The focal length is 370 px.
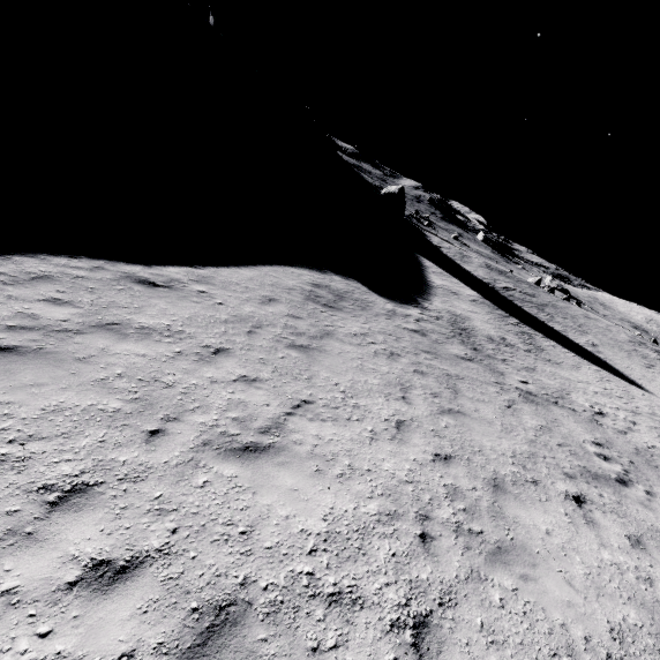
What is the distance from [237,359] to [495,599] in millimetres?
5866

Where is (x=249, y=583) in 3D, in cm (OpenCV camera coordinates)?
(-86, 271, 382)

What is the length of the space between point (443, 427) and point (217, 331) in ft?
18.6

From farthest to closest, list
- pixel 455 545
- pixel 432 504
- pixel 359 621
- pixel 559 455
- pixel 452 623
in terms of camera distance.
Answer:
1. pixel 559 455
2. pixel 432 504
3. pixel 455 545
4. pixel 452 623
5. pixel 359 621

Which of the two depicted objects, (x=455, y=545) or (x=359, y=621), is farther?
(x=455, y=545)

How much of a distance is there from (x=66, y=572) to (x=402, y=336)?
11.8m

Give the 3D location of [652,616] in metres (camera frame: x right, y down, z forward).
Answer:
(4.83, 4.32, 5.57)

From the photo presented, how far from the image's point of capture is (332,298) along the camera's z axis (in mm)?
14433

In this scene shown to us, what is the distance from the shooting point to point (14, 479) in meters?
3.95

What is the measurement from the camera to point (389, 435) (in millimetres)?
7320

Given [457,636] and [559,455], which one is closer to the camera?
[457,636]

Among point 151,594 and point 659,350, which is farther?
point 659,350

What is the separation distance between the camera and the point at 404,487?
605 cm

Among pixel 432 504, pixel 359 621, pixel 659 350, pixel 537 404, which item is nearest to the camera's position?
pixel 359 621

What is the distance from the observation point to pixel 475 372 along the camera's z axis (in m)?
13.7

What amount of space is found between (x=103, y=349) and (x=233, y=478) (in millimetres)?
3558

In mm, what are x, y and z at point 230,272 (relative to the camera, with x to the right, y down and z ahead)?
(-3381, -1901, 12384)

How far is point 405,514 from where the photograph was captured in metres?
5.51

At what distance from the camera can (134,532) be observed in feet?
12.7

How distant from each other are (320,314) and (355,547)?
27.1ft

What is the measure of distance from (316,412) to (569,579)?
4722 millimetres

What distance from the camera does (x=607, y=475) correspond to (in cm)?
983

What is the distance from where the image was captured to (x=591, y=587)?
5623 mm
